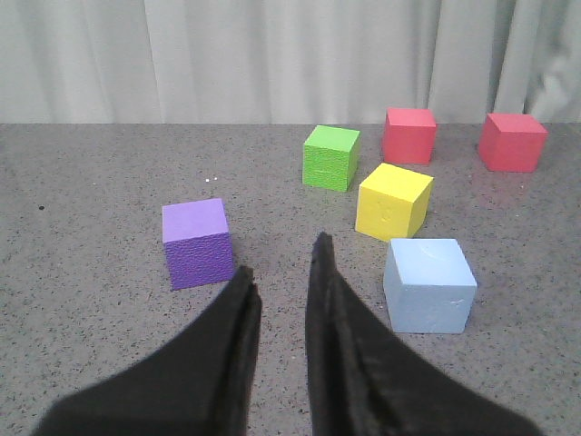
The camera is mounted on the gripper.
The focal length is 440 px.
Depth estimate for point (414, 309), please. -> 37.4 cm, roughly.
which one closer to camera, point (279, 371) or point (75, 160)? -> Pretty sure it's point (279, 371).
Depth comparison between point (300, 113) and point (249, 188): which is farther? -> The farther one is point (300, 113).
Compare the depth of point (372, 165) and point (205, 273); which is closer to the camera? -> point (205, 273)
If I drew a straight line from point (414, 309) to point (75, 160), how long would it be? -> Estimated: 52.0 cm.
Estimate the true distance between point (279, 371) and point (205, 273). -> Looks like 12.2 cm.
